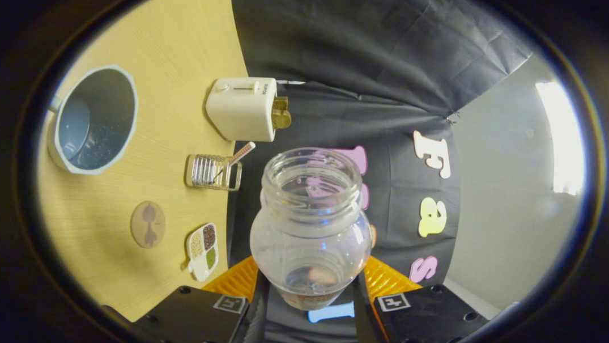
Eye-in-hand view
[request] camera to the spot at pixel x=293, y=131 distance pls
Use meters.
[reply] 0.888 meters
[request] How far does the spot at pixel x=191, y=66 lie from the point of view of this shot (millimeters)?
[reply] 281 millimeters
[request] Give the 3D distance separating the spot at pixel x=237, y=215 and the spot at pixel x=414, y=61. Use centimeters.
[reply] 119.1 centimeters
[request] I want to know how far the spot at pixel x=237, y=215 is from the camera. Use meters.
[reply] 0.742 meters
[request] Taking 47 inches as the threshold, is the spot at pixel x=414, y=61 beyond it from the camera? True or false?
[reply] False
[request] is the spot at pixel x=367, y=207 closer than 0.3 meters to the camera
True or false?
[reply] False
